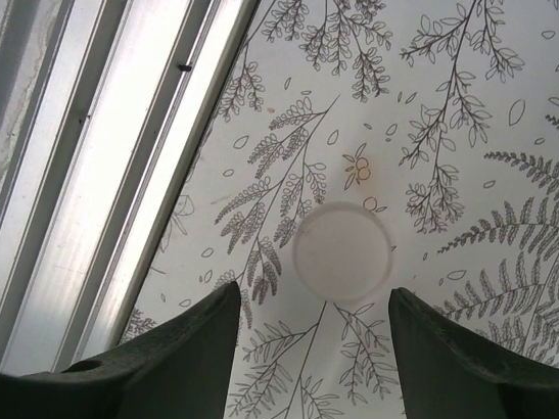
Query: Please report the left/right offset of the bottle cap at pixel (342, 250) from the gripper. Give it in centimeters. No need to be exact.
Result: Right by 1 cm
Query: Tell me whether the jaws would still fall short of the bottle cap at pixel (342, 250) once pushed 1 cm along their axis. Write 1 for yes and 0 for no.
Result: 1
